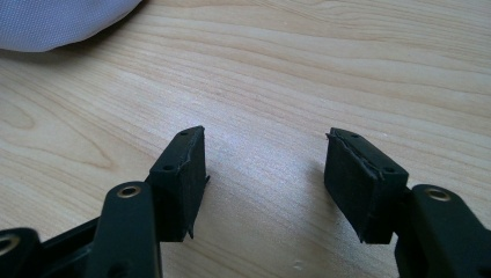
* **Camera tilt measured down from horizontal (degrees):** 60
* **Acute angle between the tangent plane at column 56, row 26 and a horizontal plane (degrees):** 61
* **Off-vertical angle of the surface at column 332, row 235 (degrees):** 90
